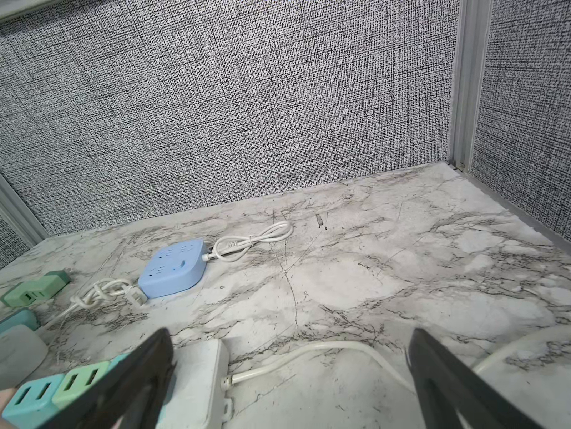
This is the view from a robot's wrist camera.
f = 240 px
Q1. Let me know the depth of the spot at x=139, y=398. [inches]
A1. 3.3

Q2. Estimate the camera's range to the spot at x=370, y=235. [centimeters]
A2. 39.4

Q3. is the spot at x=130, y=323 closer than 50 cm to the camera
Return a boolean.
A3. True

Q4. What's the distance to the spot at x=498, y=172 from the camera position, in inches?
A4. 17.8

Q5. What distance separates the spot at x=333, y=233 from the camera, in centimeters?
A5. 42.3

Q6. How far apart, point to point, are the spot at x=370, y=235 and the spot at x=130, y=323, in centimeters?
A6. 39.5

